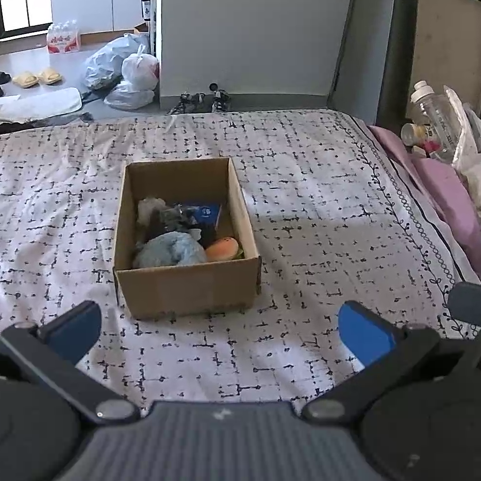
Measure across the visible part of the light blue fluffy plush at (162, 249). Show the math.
Real size ≈ 7.6 cm
Opposite edges: (139, 251), (201, 247)
Apparent size = √((201 - 139)² + (251 - 247)²) = 62 px
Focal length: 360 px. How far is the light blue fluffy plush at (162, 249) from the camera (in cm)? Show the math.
Distance from the camera = focal length · real size / apparent size = 360 · 7.6 / 62 = 44.1 cm
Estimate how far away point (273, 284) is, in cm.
47.1
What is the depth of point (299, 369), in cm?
38.5
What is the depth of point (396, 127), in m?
0.860
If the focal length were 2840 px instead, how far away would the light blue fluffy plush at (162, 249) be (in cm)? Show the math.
Distance from the camera = focal length · real size / apparent size = 2840 · 7.6 / 62 = 348.1 cm
